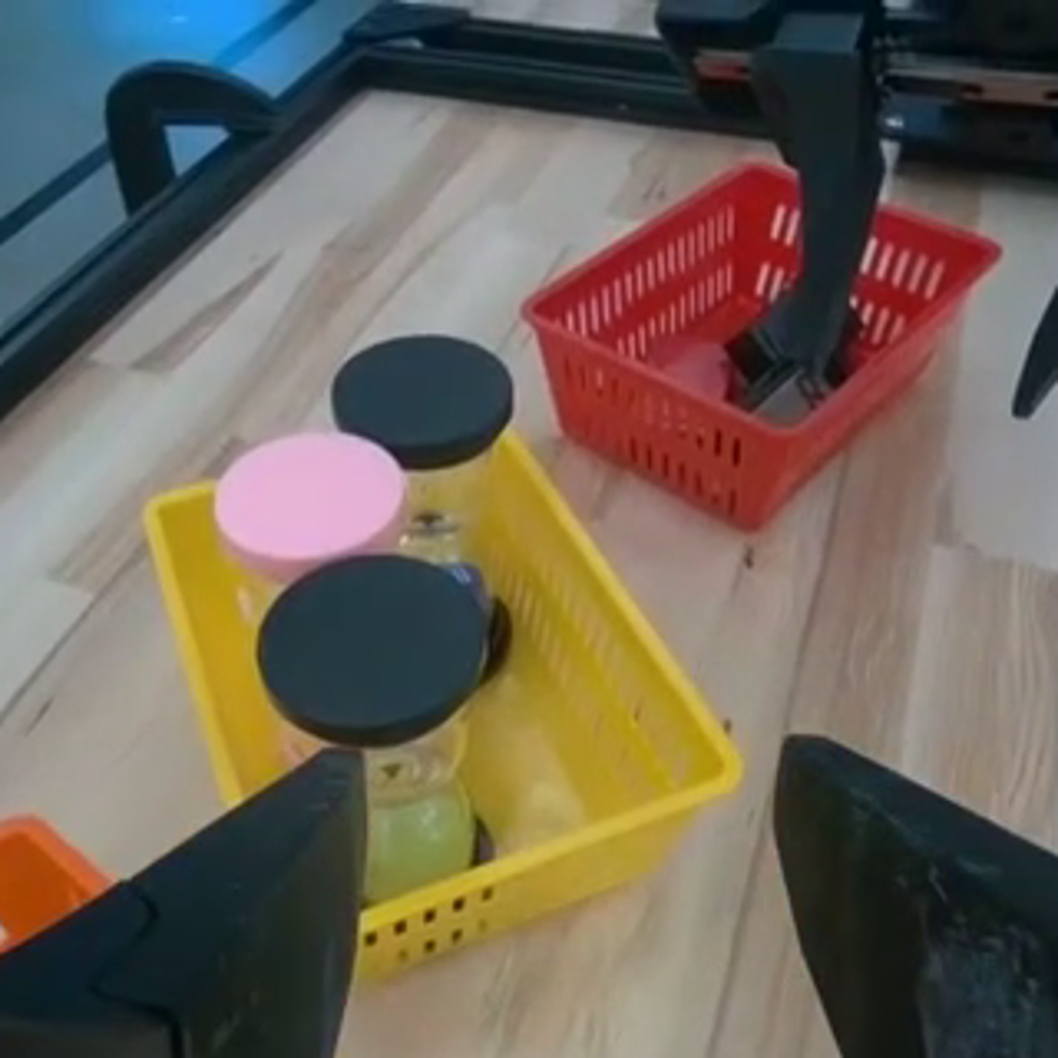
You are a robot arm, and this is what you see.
Distance of the red basket @ (682, 282) from the lens, in inches? Tell me briefly.
I'd estimate 17.4 inches.
From this photo, how wide is the pink cylinder, in inches? Tell me briefly.
The pink cylinder: about 1.7 inches.
Which one is deeper in the image, the pink cylinder or the yellow basket @ (600, 755)? Tell me briefly.
The yellow basket, by depth.
Please compute the straight-line distance between the pink cylinder @ (315, 490) and the red basket @ (682, 282). Use inches. Tell me briefly.
10.0 inches
